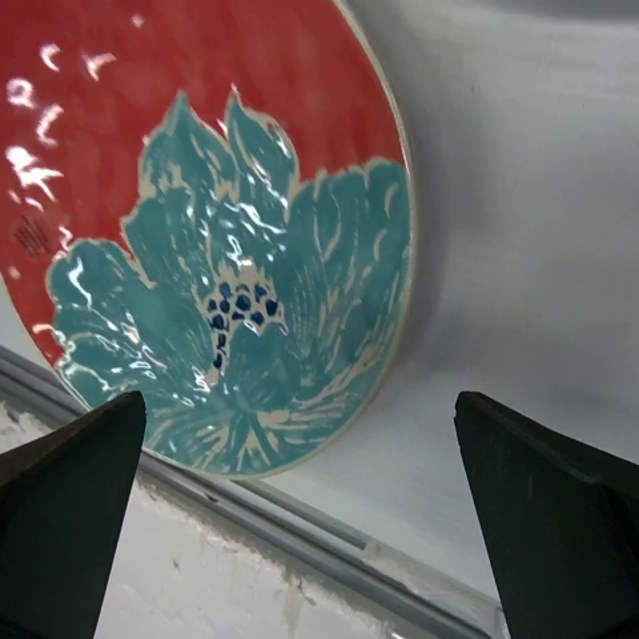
Hey, can you tell whether the gripper is left or right of the red-and-teal plate @ x=205, y=226 in this picture?
right
Assess: does a 4 centimeters forward motion of the gripper take the fingertips past the red-and-teal plate @ x=205, y=226? (yes/no)
no
